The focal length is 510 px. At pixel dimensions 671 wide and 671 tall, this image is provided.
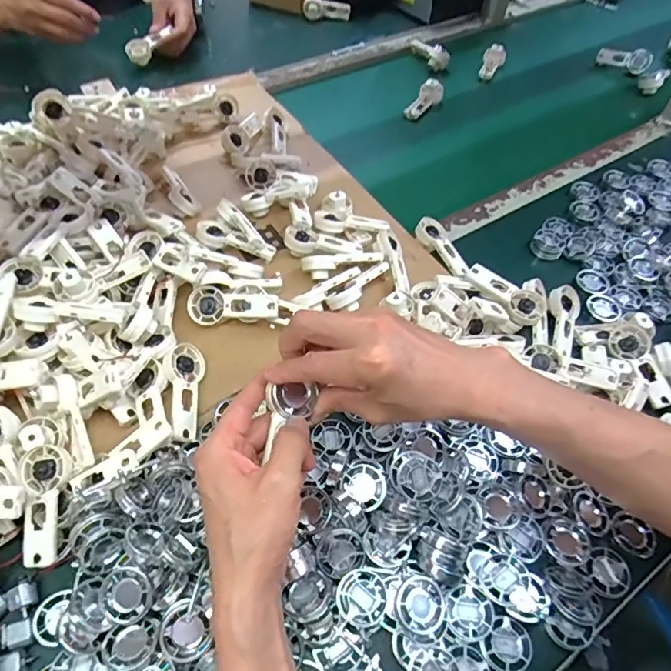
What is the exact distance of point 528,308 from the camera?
55.8cm

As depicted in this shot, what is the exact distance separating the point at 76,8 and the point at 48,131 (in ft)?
0.99

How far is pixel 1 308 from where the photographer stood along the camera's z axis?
1.469 feet

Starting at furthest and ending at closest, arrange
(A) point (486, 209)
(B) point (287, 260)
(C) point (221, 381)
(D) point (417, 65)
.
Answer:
(D) point (417, 65), (A) point (486, 209), (B) point (287, 260), (C) point (221, 381)

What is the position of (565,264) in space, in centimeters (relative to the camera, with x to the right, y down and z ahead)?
(29.6, -9.1, 65.0)

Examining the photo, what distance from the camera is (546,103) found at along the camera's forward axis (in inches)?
36.81

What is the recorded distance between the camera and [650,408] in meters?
0.54

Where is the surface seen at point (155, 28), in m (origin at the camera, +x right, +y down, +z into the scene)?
(-0.306, -0.521, 0.860)

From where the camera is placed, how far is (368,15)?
3.381 ft

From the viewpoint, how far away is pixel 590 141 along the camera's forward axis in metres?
1.00

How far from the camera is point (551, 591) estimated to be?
16.32 inches

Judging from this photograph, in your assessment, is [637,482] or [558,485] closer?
[637,482]

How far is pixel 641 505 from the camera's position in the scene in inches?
15.34

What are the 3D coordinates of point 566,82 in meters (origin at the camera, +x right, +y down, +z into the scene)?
(0.420, -0.459, 0.919)

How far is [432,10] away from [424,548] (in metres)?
0.96

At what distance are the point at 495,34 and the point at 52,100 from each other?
2.756 feet

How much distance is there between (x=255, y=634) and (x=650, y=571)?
13.74 inches

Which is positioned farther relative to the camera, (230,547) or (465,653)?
(465,653)

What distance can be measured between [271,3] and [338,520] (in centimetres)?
101.5

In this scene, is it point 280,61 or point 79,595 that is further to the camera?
point 280,61

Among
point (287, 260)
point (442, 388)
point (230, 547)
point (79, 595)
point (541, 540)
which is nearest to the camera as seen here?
point (230, 547)

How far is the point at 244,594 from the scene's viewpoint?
0.30 m

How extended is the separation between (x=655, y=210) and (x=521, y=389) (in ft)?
1.72
